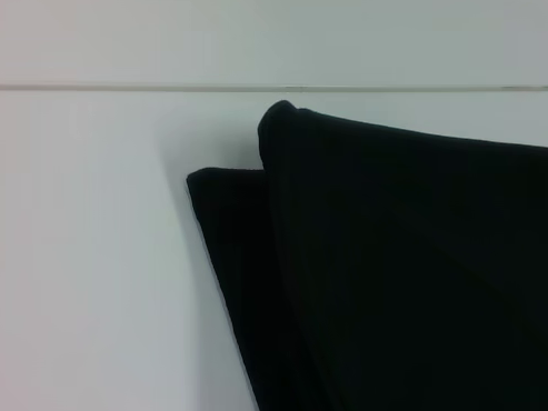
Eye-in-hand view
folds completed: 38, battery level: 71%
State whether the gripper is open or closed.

I can't tell, because no gripper fingers are clearly visible in the photo.

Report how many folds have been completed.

38 folds have been completed.

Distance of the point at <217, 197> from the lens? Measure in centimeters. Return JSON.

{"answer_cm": 27.6}

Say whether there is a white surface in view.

Yes, there is.

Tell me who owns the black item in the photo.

I can't tell who owns it from the photo.

